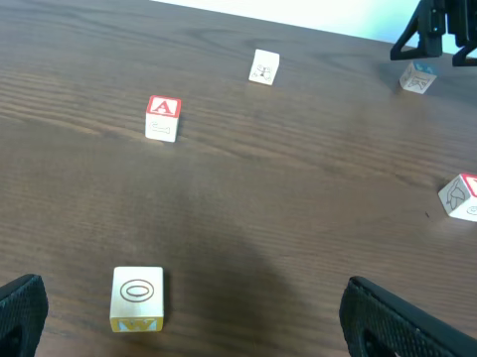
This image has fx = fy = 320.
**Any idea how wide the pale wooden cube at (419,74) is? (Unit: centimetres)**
3.8

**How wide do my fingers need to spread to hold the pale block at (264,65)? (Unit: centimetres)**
3.0

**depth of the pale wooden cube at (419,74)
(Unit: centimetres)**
43.2

